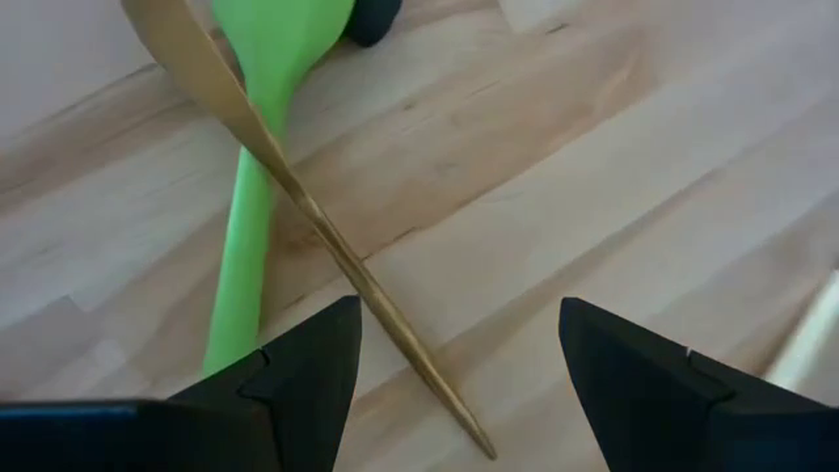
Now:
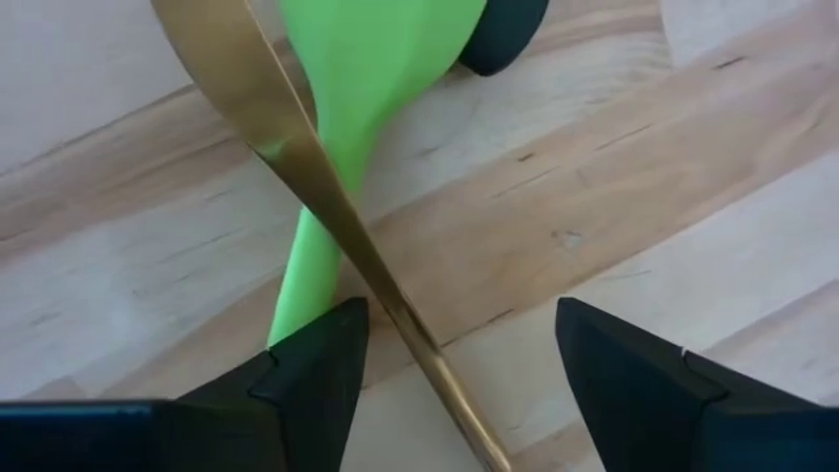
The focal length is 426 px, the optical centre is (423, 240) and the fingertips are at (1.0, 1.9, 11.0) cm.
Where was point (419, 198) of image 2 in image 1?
[330, 143]
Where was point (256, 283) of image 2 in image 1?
[207, 212]
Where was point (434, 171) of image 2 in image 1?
[339, 121]
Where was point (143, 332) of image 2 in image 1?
[125, 257]
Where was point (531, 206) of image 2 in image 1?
[418, 145]
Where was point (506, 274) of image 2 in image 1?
[406, 200]
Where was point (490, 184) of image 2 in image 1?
[384, 129]
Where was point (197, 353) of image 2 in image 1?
[167, 273]
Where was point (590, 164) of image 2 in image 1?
[460, 110]
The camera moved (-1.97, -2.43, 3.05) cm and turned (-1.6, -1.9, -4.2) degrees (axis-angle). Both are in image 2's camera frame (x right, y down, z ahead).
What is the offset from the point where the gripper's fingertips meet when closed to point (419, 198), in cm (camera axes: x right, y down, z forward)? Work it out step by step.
In image 1: (330, 143)
Lens distortion: small
With the camera's turn undone = (330, 143) rotated by (1.6, 1.9, 4.2) degrees = (352, 125)
Disparity in y = 125 - 198 = -73 px
Pixels from centre = 125 - 240 = -115 px
Depth = (focal length * move down - pixels from centre * move ahead) / disparity = (426 * (-2.43) - (-115) * 3.05) / (-73) = (-1035.18 - (-350.75)) / (-73) = -684.43 / (-73) = 9.4 cm
Right of the camera = (x - centre x) * depth / focal length = (419 - 423) * 9.4 / 426 = -0.1 cm
Down from the camera = (y - centre y) * depth / focal length = (198 - 240) * 9.4 / 426 = -0.9 cm
Offset = (right, down, depth) - fingertips = (-0.1, -0.9, 9.4) - (1.0, 1.9, 11.0) = (-1.1, -2.8, -1.6) cm
Between the fingers? no
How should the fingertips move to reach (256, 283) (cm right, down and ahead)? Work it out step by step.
In image 1: (207, 212)
Lens distortion: small
With the camera's turn undone = (207, 212) rotated by (1.6, 1.9, 4.2) degrees = (227, 186)
Disparity in y = 186 - 283 = -97 px
Pixels from centre = 186 - 240 = -54 px
Depth = (focal length * move down - pixels from centre * move ahead) / disparity = (426 * (-2.43) - (-54) * 3.05) / (-97) = (-1035.18 - (-164.7)) / (-97) = -870.48 / (-97) = 9.0 cm
Right of the camera = (x - centre x) * depth / focal length = (256 - 423) * 9.0 / 426 = -3.5 cm
Down from the camera = (y - centre y) * depth / focal length = (283 - 240) * 9.0 / 426 = 0.9 cm
Offset = (right, down, depth) - fingertips = (-3.5, 0.9, 9.0) - (1.0, 1.9, 11.0) = (-4.5, -1.0, -2.0) cm
Between the fingers? maybe
